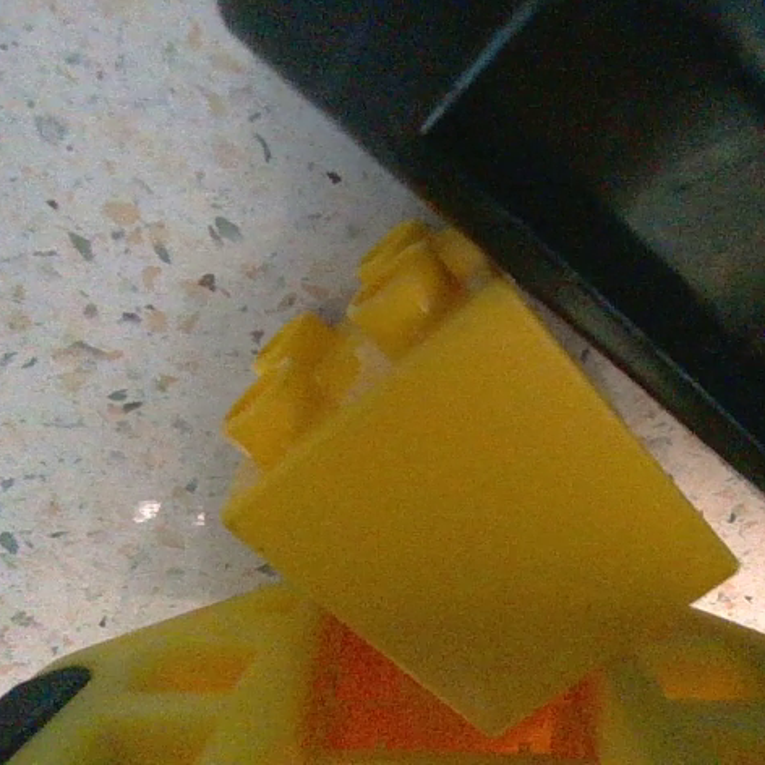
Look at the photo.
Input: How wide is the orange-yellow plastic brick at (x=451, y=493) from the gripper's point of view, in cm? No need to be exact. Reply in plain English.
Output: The estimated width of the orange-yellow plastic brick at (x=451, y=493) is 3 cm.
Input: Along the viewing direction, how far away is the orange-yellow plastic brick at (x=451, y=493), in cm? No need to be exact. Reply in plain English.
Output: The range from the camera to the orange-yellow plastic brick at (x=451, y=493) is 5 cm.
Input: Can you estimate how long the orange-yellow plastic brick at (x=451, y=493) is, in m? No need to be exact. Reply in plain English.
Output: Tip to tip, the orange-yellow plastic brick at (x=451, y=493) measures about 0.05 m.
